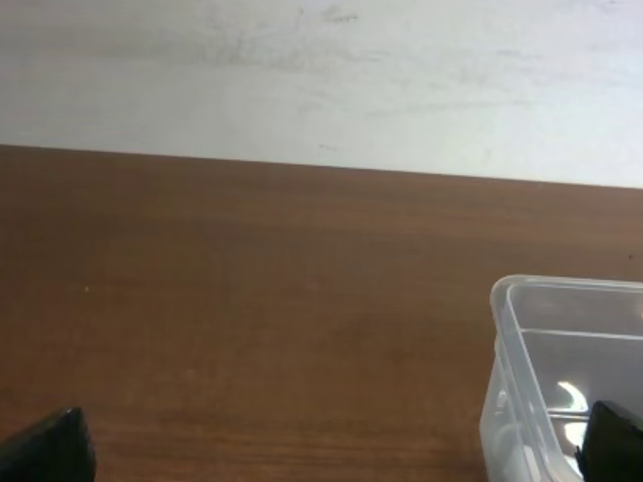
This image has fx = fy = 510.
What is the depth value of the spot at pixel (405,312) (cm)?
38.9
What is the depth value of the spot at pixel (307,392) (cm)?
32.0
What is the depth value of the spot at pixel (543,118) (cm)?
57.7
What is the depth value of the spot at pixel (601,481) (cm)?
8.6
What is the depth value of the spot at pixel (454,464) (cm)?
27.7
